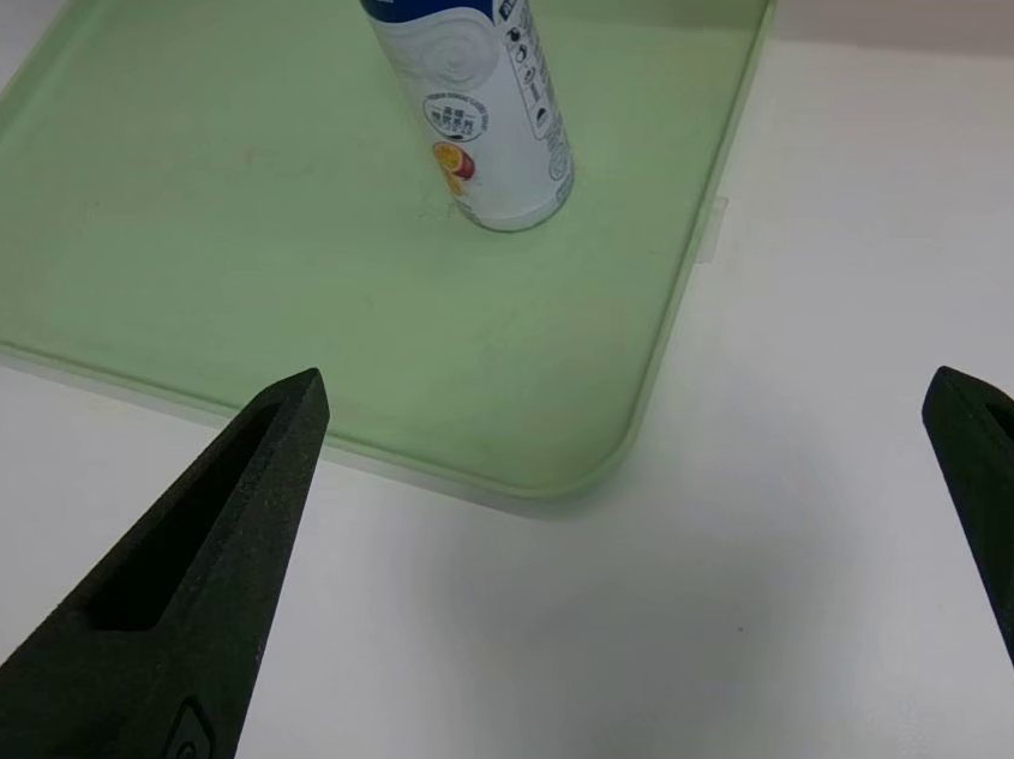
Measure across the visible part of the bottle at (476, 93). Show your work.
Physical span ~ 4.4 cm
Edges: (424, 119), (544, 61)
Span in the image = sqrt((544 - 424)**2 + (119 - 61)**2) = 133 px
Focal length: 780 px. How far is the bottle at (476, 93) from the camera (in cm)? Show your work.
Distance from the camera = focal length * physical span / span in the image = 780 * 4.4 / 133 = 25.8 cm
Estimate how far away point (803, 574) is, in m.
0.243
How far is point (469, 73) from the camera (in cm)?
23.9
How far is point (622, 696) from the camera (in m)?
0.240
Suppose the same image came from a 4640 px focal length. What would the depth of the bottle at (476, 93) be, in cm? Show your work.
Distance from the camera = focal length * physical span / span in the image = 4640 * 4.4 / 133 = 153.5 cm
